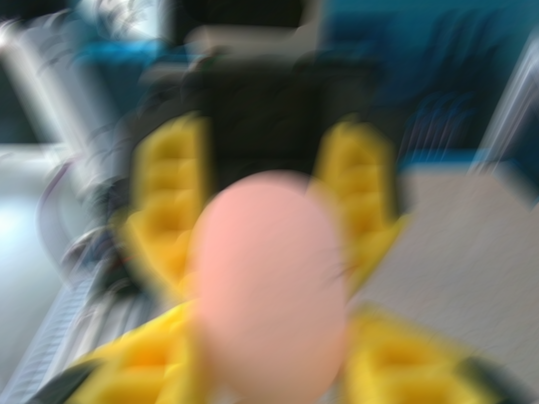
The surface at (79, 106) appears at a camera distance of 39.1 cm.
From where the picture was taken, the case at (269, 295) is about 7.8 cm away.
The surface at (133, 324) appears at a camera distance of 44.6 cm.
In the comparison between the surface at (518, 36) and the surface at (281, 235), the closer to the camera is the surface at (281, 235).
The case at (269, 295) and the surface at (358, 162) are 6.7 cm apart.
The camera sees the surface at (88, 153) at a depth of 40.7 cm.
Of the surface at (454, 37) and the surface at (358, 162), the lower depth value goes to the surface at (358, 162).
